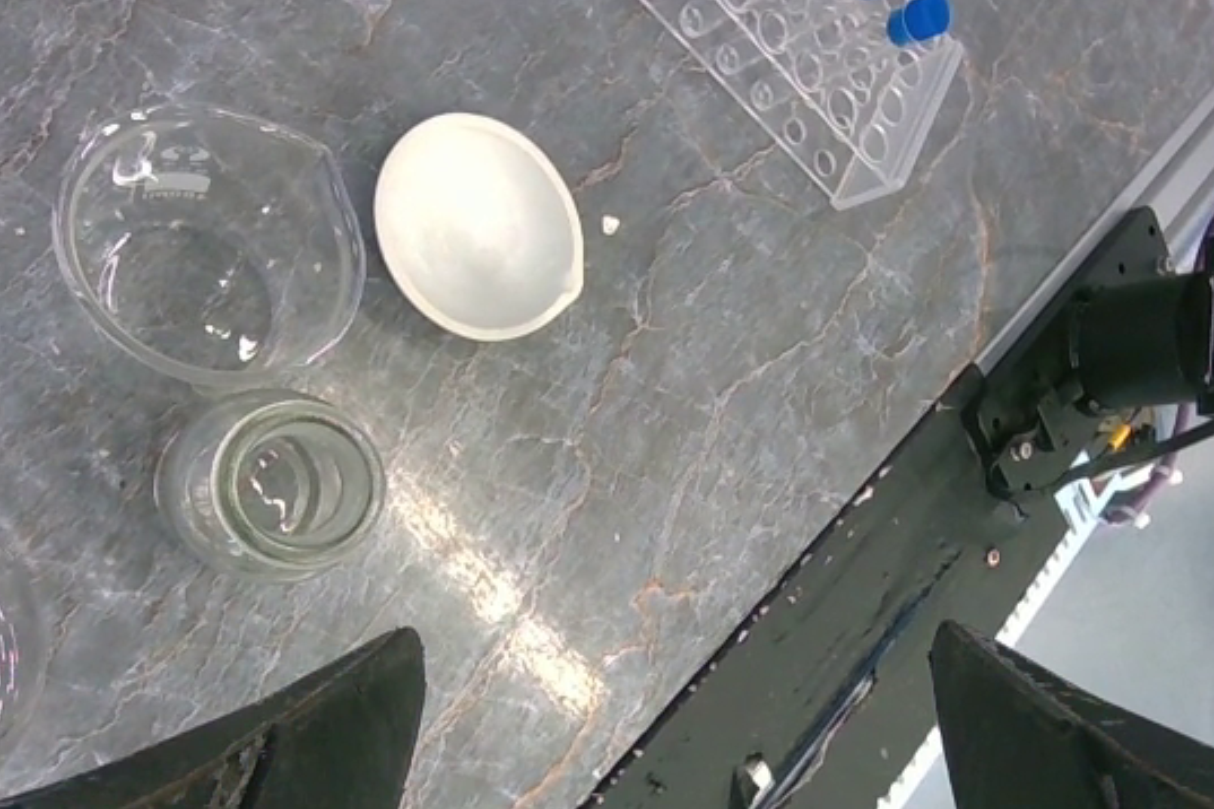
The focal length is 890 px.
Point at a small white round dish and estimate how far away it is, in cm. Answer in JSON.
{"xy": [480, 238], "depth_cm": 27.3}
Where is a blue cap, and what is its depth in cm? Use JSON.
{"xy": [907, 30], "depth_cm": 28.0}
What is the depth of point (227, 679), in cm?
24.8
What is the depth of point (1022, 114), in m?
0.441
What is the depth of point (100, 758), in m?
0.231
